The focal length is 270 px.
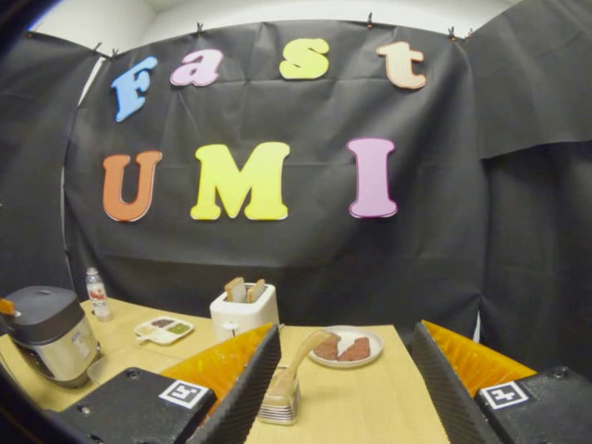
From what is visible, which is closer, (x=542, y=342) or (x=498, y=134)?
(x=542, y=342)

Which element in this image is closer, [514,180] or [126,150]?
[514,180]

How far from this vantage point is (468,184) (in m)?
0.782

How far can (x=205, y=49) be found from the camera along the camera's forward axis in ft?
2.903

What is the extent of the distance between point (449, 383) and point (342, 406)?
1.420 ft

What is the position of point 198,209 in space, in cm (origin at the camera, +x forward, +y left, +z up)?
(90.6, 34.9, 5.1)

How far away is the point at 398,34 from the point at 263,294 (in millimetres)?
1224

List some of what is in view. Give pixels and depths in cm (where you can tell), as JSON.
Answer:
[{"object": "wooden spoon", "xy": [321, 341]}, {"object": "chopstick holder", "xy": [280, 406], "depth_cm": 33.1}]

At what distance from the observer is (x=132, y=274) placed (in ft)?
2.954

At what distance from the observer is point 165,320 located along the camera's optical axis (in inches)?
28.78

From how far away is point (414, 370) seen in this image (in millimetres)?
462

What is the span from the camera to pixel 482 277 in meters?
0.786

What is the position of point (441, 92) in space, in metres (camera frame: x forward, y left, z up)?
(0.771, -0.510, 0.553)

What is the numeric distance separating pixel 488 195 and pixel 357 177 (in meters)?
0.486

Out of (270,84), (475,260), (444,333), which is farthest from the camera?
(270,84)

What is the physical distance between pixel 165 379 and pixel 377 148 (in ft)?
2.900

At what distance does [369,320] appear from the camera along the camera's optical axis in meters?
0.870

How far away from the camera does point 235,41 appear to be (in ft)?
2.872
